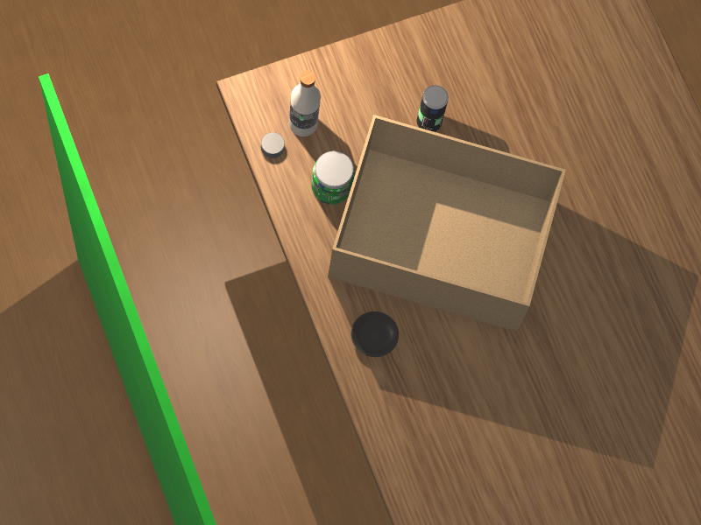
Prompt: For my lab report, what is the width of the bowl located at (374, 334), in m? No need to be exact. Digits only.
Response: 0.1

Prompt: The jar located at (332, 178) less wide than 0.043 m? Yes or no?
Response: No.

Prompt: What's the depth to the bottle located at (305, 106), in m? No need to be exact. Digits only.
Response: 3.9

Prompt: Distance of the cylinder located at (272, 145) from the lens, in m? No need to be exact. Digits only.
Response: 4.0

